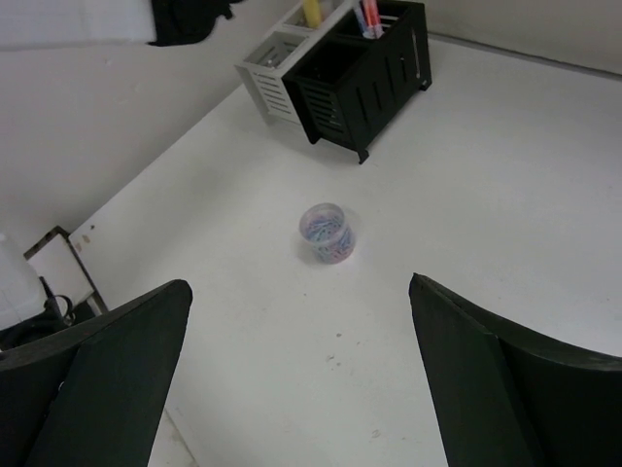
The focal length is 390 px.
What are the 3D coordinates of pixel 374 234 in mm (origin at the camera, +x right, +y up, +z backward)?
(79, 1, -493)

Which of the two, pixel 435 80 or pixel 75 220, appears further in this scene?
pixel 75 220

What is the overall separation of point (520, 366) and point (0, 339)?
51.9cm

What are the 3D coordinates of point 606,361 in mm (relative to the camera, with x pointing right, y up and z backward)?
(52, -22, -67)

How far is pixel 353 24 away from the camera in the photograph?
0.55 m

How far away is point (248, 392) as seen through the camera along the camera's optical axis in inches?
17.19

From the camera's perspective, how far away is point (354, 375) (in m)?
0.41

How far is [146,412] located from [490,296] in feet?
1.24

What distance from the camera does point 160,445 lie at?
43.8cm

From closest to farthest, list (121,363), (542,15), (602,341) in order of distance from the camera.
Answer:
1. (121,363)
2. (602,341)
3. (542,15)

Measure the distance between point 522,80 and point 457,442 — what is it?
0.59 meters

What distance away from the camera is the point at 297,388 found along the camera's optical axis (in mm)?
421

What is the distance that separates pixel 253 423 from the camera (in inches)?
16.39

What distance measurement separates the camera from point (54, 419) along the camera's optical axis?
0.236 ft

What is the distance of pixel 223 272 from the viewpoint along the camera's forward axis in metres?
0.54

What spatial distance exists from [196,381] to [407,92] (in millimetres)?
494

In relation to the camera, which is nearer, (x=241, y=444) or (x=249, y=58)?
(x=241, y=444)
